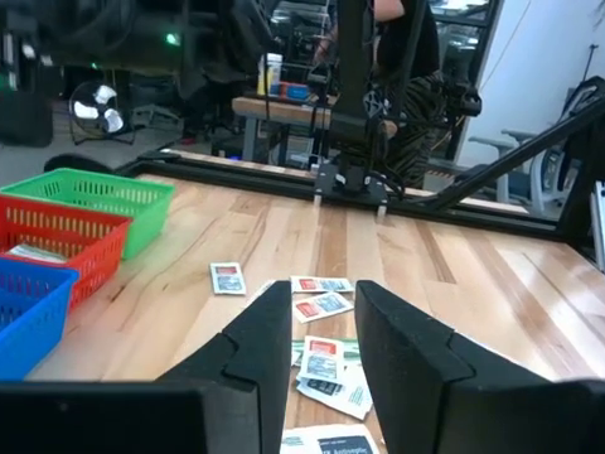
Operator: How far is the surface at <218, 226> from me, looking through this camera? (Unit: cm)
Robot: 54.5 cm.
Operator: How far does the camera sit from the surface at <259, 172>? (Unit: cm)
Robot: 75.9 cm.
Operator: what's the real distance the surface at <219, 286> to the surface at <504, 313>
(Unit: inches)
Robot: 11.8 in.
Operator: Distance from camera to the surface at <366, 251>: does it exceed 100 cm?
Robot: No.
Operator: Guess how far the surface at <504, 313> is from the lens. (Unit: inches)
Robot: 17.2 in.
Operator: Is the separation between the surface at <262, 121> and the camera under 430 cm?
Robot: Yes.
